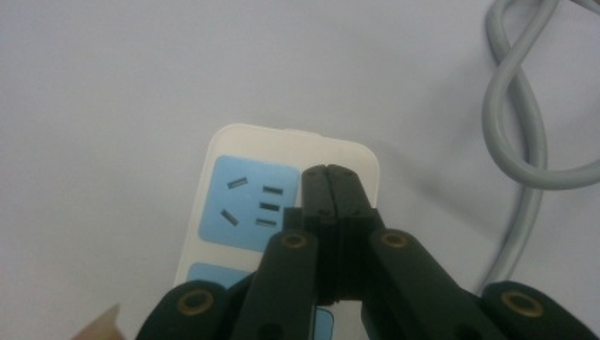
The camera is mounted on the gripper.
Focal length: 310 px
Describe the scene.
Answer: A black gripper is positioned over a white power strip with blue socket panels, which lies on a plain pale surface. A looped grey cable is on the right.
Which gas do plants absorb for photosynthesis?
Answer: Carbon dioxide
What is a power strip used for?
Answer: It is used to plug several electrical devices into one power source.
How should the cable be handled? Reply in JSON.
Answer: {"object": "grey cable", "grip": "gentle but firm", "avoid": ["sharp bends", "pulling hard", "pinching the insulation"]}
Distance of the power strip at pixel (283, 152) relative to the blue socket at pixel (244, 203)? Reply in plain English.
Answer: The Euclidean distance from the blue socket at pixel (244, 203) to the power strip at pixel (283, 152) measures 2.6 centimetres.
